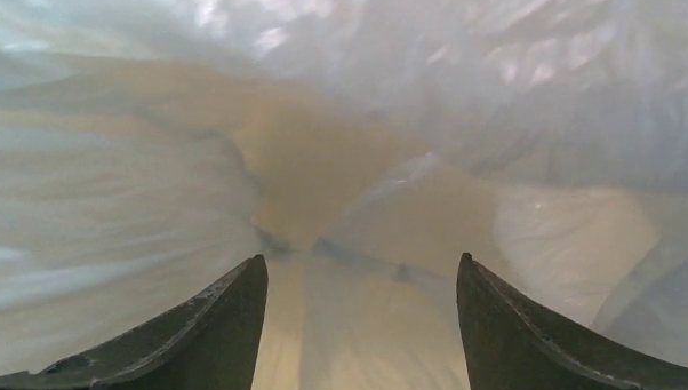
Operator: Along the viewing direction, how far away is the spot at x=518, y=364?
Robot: Estimated at 89 mm.
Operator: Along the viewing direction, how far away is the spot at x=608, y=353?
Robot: Estimated at 78 mm.
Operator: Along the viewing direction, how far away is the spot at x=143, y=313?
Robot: Estimated at 236 mm.
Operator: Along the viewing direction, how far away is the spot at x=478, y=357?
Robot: Estimated at 119 mm.
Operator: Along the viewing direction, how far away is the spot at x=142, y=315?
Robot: Estimated at 235 mm.
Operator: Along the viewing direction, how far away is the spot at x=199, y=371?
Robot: Estimated at 89 mm.
